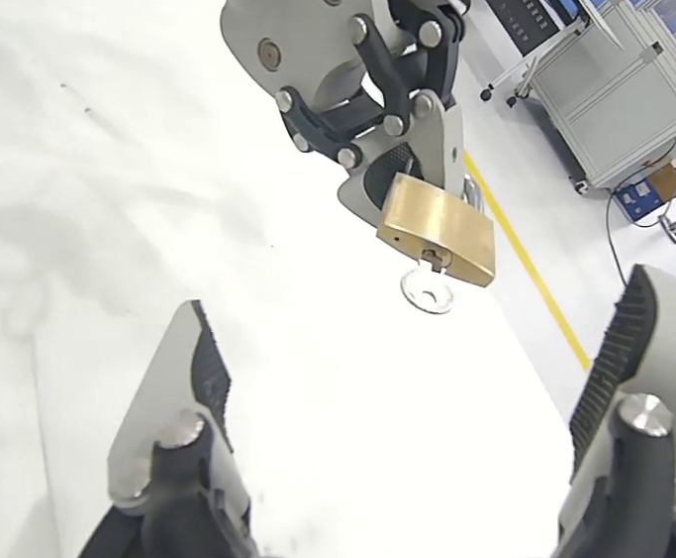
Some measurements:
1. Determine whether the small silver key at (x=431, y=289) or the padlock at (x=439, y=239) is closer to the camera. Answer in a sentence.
It looks like the padlock is nearer.
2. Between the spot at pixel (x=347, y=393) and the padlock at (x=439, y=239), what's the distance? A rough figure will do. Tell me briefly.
About 22 cm apart.
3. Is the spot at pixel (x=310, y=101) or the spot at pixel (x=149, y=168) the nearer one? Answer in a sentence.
The spot at pixel (x=310, y=101) is closest.
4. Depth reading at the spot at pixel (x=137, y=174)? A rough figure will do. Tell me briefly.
35 cm.
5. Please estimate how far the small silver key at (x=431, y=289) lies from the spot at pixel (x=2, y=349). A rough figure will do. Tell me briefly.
About 35 cm apart.
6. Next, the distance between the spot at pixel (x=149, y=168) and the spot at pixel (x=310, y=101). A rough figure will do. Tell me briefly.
Roughly 21 cm in a straight line.
